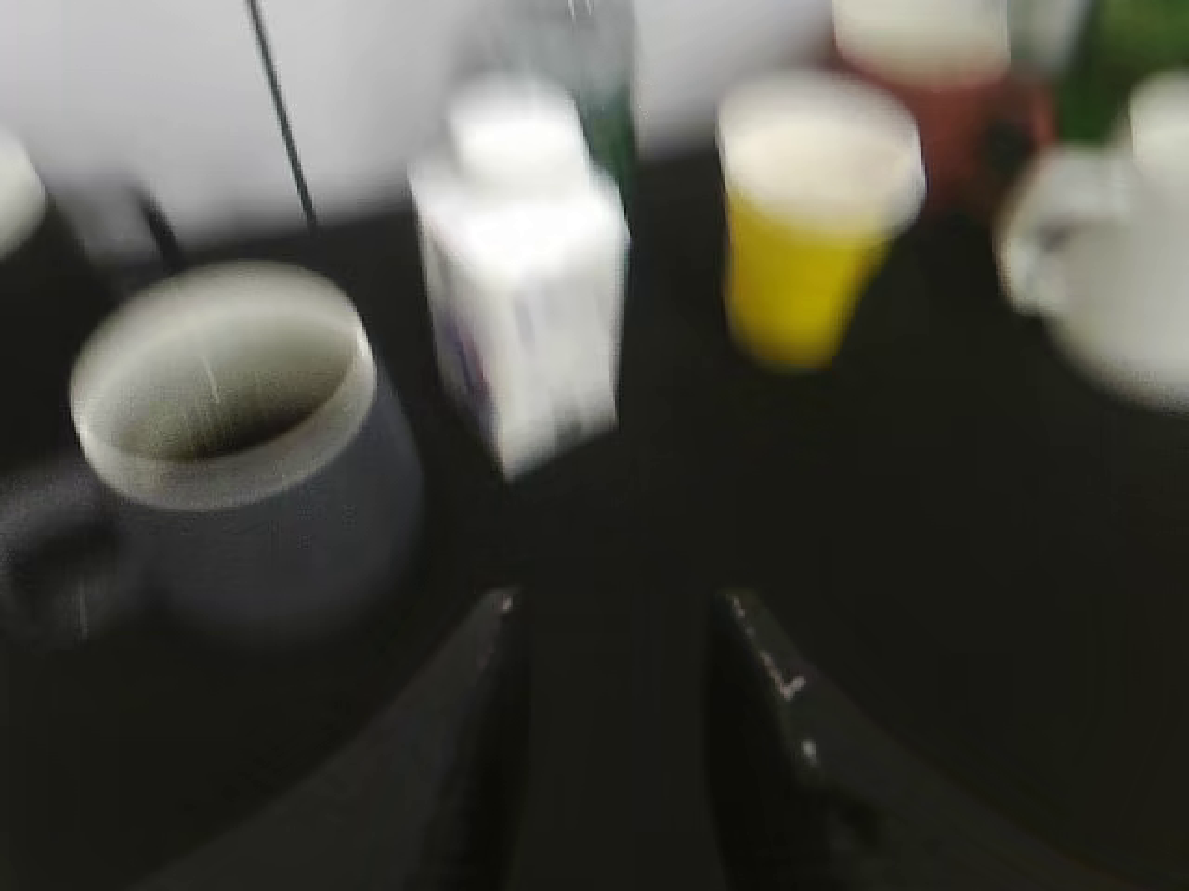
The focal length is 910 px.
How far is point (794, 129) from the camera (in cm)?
35.5
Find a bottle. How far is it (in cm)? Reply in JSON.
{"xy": [517, 214], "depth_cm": 27.4}
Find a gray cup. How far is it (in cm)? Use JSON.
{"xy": [246, 492], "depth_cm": 23.0}
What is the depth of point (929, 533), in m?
0.314
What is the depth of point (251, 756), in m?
0.260
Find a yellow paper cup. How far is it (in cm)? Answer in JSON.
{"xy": [823, 167], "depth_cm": 35.5}
